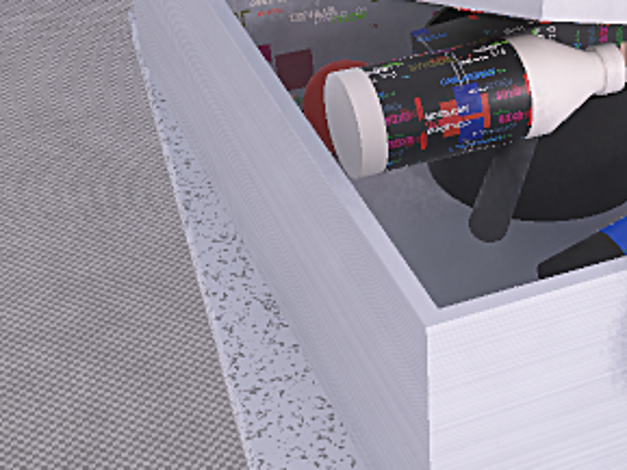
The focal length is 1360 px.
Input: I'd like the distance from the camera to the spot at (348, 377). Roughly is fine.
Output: About 734 millimetres
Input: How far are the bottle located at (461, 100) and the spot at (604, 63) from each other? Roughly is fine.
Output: About 101 millimetres
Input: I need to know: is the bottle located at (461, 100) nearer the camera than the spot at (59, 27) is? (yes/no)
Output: Yes
